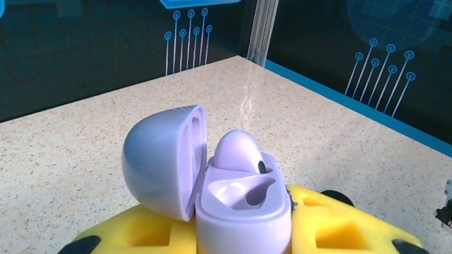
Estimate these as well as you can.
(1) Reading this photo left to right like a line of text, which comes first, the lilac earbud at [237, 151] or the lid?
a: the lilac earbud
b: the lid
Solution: b: the lid
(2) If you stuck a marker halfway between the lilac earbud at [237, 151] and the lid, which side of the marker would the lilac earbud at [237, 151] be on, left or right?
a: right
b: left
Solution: a: right
